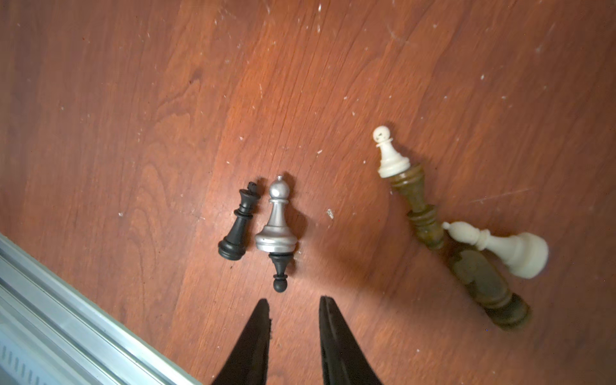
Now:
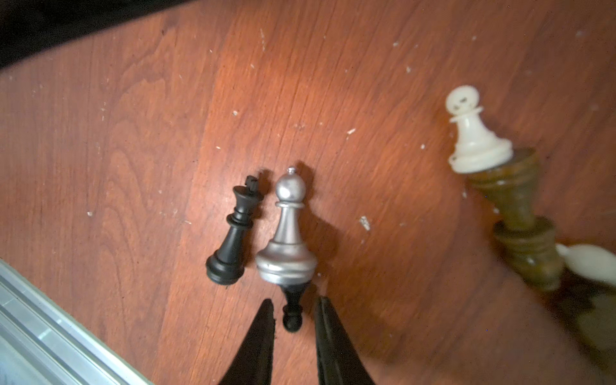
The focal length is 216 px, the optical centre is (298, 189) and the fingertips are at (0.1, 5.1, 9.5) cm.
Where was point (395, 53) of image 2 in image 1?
[345, 103]
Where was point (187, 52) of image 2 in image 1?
[207, 96]
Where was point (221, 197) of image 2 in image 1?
[229, 198]
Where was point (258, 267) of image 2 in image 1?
[257, 242]
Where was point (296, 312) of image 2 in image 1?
[282, 277]
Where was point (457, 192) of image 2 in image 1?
[386, 191]
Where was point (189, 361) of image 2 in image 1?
[198, 332]
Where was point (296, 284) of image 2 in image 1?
[283, 253]
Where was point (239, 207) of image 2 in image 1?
[243, 203]
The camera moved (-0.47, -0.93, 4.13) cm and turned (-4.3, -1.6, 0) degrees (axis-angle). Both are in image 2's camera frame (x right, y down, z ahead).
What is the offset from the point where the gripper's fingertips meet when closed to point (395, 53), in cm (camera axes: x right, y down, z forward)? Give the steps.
Match in image 1: (345, 103)
Lens distortion: small
With the camera's turn undone = (345, 103) rotated by (4.3, 1.6, 0) degrees = (353, 83)
Disparity in x = 353 - 395 = -42 px
Pixels from centre = 353 - 298 = 55 px
Depth = (focal length * move right - pixels from centre * move ahead) / disparity = (216 * (-0.47) - 55 * 4.13) / (-42) = (-101.52 - 227.15) / (-42) = -328.67 / (-42) = 7.8 cm
Right of the camera ≈ 3.5 cm
Down from the camera ≈ -4.6 cm
From the fingertips = (right, down, depth) - fingertips = (3.5, -4.6, 7.8) - (0.1, 5.1, 9.5) = (3.4, -9.7, -1.7) cm
Is that point where the fingertips would close? no
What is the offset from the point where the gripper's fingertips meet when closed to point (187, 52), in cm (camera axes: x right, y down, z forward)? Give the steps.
Match in image 1: (207, 96)
Lens distortion: small
With the camera's turn undone = (207, 96) rotated by (4.3, 1.6, 0) degrees = (211, 77)
Disparity in y = 77 - 52 = 25 px
Pixels from centre = 77 - 189 = -112 px
Depth = (focal length * move down - pixels from centre * move ahead) / disparity = (216 * (-0.93) - (-112) * 4.13) / 25 = (-200.88 - (-462.56)) / 25 = 261.68 / 25 = 10.5 cm
Right of the camera ≈ -5.4 cm
Down from the camera ≈ -6.2 cm
From the fingertips = (right, down, depth) - fingertips = (-5.4, -6.2, 10.5) - (0.1, 5.1, 9.5) = (-5.5, -11.3, 1.0) cm
Is that point where the fingertips would close? no
